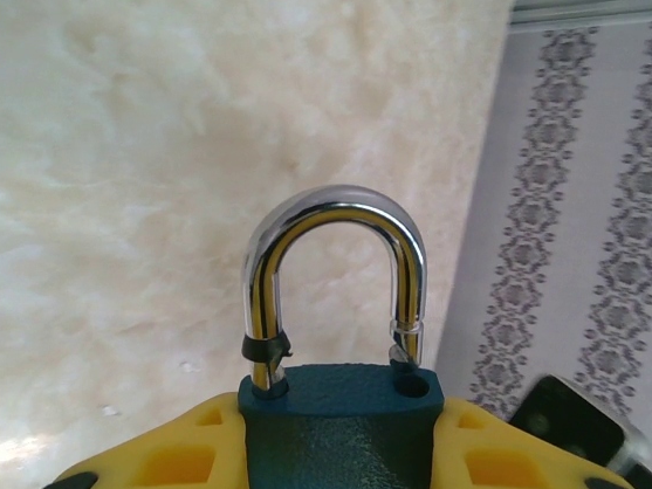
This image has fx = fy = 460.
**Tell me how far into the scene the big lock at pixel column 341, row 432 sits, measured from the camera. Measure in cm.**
~7.5 cm

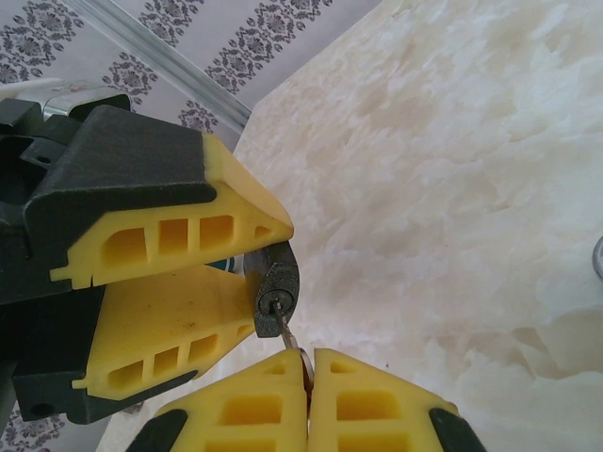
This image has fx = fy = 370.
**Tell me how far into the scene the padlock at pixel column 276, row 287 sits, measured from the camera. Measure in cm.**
~11.1 cm

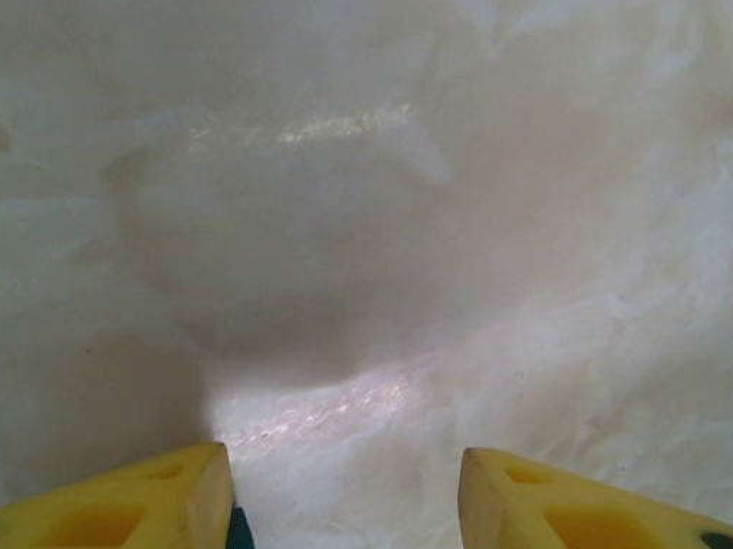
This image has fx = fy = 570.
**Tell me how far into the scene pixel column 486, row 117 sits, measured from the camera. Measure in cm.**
~10.4 cm

